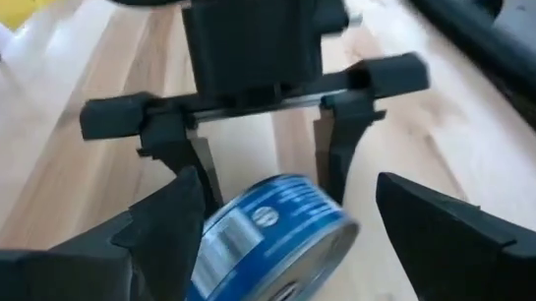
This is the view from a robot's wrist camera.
1. Compute the distance from the fingertips to the blue-sided can at (278,236). No need to be exact.
19 millimetres.
